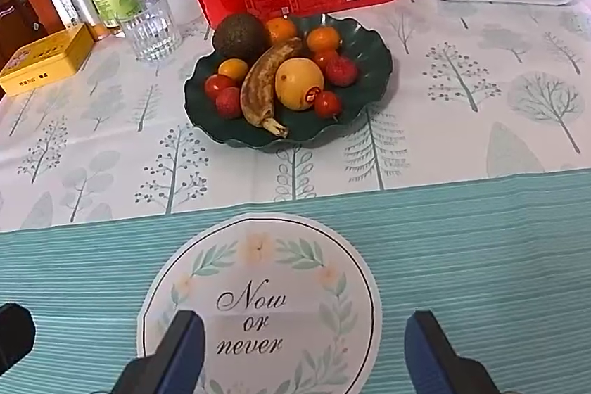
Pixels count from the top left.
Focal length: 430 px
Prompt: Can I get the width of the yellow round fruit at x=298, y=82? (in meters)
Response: It measures about 0.050 meters.

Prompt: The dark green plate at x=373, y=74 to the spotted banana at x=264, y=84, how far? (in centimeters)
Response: Around 12.1 centimeters, point to point.

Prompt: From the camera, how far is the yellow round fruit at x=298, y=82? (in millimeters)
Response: Estimated at 422 millimeters.

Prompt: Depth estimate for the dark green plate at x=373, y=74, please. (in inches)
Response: About 18.0 inches from the camera.

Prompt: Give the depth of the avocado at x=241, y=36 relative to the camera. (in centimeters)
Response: Close to 48.2 centimeters.

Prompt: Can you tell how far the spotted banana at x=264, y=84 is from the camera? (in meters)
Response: Around 0.444 meters.

